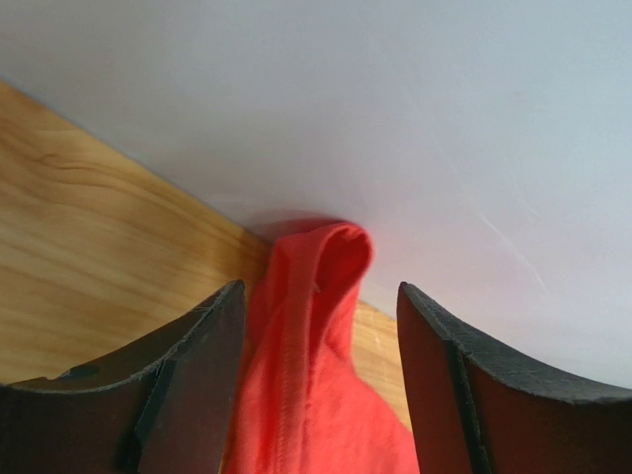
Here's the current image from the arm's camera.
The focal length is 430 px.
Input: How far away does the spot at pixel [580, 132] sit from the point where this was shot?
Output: 10.2 centimetres.
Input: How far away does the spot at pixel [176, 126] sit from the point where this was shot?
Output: 12.9 centimetres.
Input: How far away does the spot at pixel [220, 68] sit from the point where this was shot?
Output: 10.4 centimetres.
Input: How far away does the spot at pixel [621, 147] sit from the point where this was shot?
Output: 10.4 centimetres.
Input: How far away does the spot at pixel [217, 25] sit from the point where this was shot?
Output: 9.2 centimetres.
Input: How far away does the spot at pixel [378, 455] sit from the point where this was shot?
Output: 25.4 centimetres.
